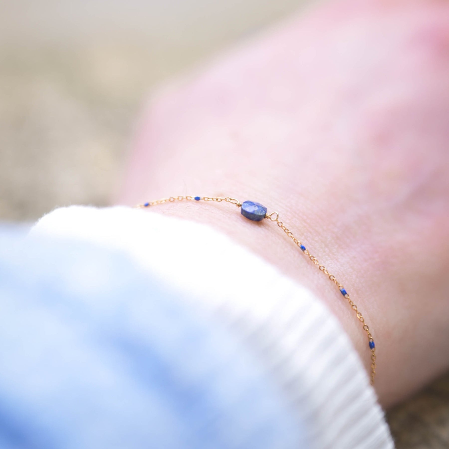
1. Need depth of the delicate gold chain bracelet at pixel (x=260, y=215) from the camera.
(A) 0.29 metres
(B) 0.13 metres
B
